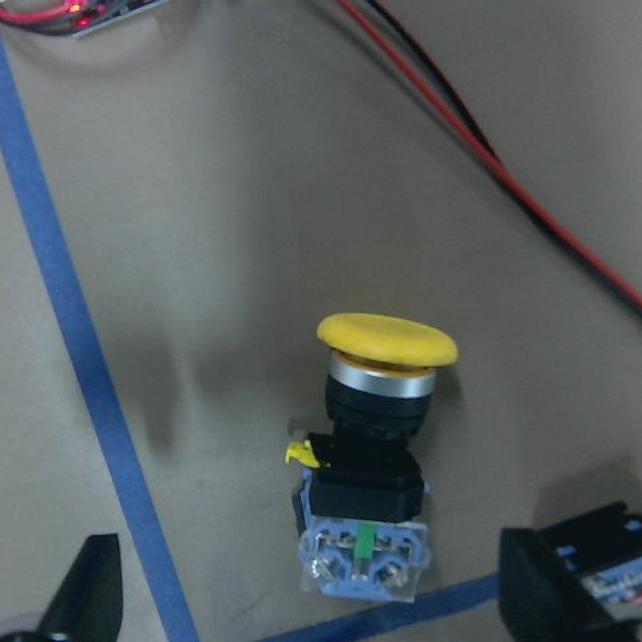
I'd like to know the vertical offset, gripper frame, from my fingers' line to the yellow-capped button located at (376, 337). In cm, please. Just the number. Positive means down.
-5.3

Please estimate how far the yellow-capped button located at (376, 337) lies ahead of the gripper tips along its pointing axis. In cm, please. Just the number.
1.0

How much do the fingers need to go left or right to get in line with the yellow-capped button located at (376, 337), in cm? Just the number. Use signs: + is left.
-1.9

